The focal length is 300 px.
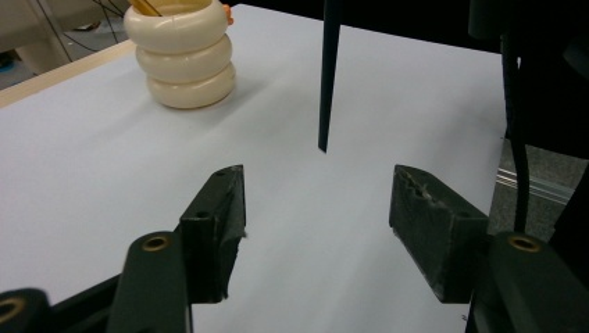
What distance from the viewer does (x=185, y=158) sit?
0.290 m

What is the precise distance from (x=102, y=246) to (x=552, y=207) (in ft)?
3.719

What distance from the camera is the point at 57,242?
0.743ft

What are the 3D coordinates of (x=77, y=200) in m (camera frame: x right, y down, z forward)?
(-0.185, 0.029, 0.255)

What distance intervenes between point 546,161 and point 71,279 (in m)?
1.296

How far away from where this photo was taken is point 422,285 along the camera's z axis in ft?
0.667

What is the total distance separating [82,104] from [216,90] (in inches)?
6.57

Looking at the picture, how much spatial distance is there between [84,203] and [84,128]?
4.47 inches

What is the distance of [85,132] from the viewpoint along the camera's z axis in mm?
319

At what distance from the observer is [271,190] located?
0.262 m

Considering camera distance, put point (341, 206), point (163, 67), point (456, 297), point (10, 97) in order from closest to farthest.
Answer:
point (456, 297)
point (341, 206)
point (163, 67)
point (10, 97)

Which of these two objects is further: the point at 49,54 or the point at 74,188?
the point at 49,54

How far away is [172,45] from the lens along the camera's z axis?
0.286 m

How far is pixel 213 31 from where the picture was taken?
0.298m

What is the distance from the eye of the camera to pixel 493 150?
0.294m

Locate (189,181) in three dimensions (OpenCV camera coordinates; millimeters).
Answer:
(-94, 13, 270)

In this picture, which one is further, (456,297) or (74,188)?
(74,188)

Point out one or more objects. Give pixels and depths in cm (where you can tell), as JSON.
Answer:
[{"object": "dark handle", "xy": [328, 68]}, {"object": "cream ribbed holder", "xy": [184, 58], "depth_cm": 29.9}]
